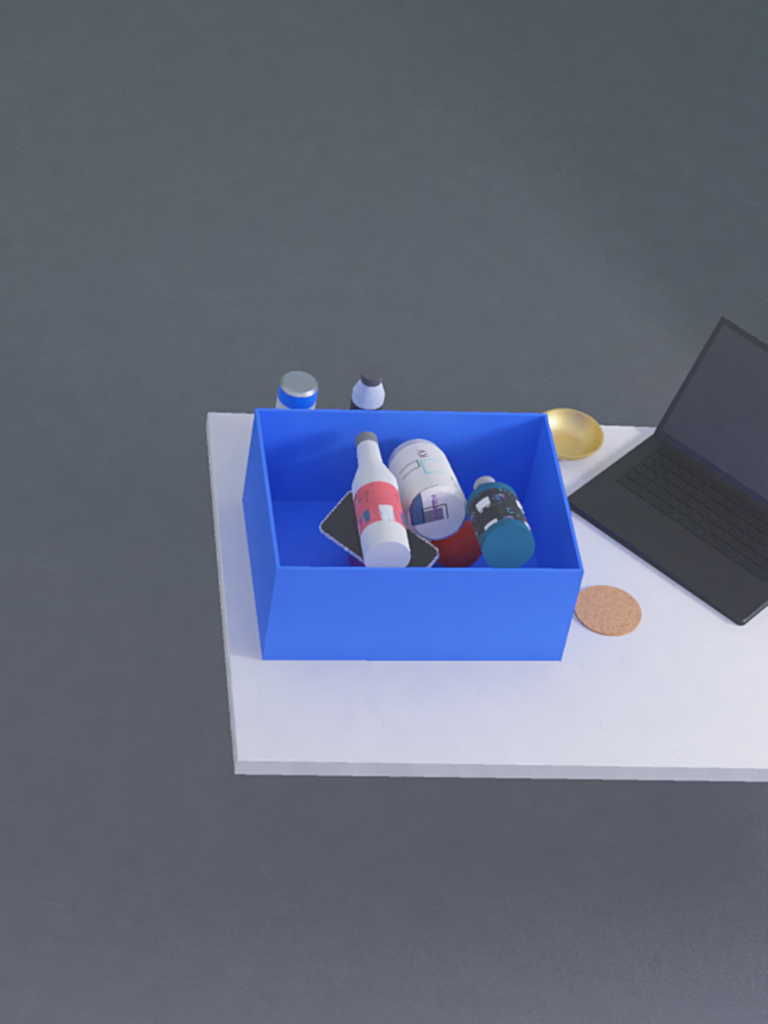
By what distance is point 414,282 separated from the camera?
572.6 cm

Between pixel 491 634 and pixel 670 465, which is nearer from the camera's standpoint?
pixel 491 634

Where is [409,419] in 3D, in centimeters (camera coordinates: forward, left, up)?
(409.9, -3.4, 12.5)

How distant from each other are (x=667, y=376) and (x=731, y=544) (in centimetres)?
143.6

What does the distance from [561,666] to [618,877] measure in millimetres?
818

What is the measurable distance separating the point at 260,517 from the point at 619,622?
20.07 inches

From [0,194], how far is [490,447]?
6.182 feet

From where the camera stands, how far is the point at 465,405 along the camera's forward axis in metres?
5.50

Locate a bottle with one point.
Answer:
(378, 508)

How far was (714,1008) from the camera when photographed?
4.59 metres

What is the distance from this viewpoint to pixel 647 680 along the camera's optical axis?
4.03 meters

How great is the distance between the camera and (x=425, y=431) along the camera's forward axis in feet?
13.51

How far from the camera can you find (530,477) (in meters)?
4.20

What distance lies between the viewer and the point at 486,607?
12.939 ft

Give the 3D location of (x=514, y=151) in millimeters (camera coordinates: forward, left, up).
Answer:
(6062, -260, 718)

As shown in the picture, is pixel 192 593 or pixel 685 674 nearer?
pixel 685 674

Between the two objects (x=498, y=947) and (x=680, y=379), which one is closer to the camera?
(x=498, y=947)

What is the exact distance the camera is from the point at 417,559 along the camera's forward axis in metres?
4.00
